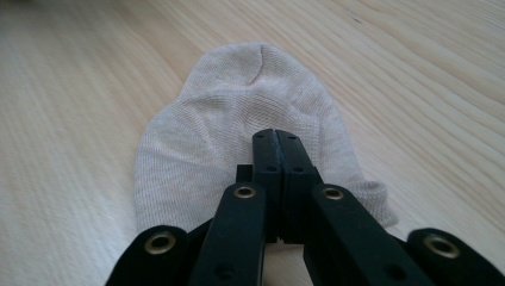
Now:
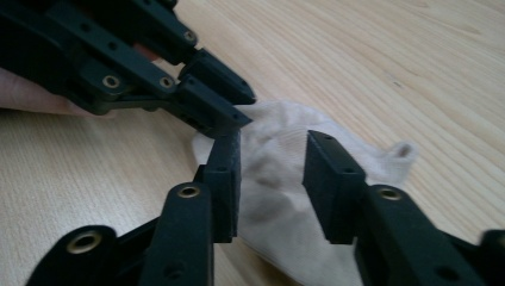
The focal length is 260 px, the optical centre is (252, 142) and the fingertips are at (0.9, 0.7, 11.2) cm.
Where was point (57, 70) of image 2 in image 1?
out of view
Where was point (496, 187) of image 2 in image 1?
[452, 114]
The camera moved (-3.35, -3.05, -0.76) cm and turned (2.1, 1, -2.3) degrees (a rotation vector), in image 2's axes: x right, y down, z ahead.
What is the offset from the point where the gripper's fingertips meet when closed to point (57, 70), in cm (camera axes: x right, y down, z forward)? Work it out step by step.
Same point in image 1: out of view, so can't triangulate
Estimated depth: about 9.4 cm
Right of the camera = (x - centre x) * depth / focal length = (57 - 252) * 9.4 / 260 = -7.0 cm
Down from the camera = (y - centre y) * depth / focal length = (70 - 142) * 9.4 / 260 = -2.6 cm
Offset = (right, down, depth) - fingertips = (-7.0, -2.6, 9.4) - (0.9, 0.7, 11.2) = (-7.9, -3.3, -1.8) cm
Is that point where the fingertips would close? no
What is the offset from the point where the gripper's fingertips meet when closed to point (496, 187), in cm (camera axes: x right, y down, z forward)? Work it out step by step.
Same point in image 1: (452, 114)
Lens distortion: small
Without the rotation = (452, 114) rotated by (-2.1, -1, 2.3) degrees = (445, 132)
Parallax in y = 132 - 187 = -55 px
Pixels from centre = 132 - 142 = -10 px
Depth = (focal length * move down - pixels from centre * move ahead) / parallax = (260 * (-3.05) - (-10) * (-0.76)) / (-55) = (-793 - 7.6) / (-55) = -800.6 / (-55) = 14.6 cm
Right of the camera = (x - centre x) * depth / focal length = (496 - 252) * 14.6 / 260 = 13.7 cm
Down from the camera = (y - centre y) * depth / focal length = (187 - 142) * 14.6 / 260 = 2.5 cm
Offset = (right, down, depth) - fingertips = (13.7, 2.5, 14.6) - (0.9, 0.7, 11.2) = (12.8, 1.8, 3.4) cm
Is that point where the fingertips would close? no
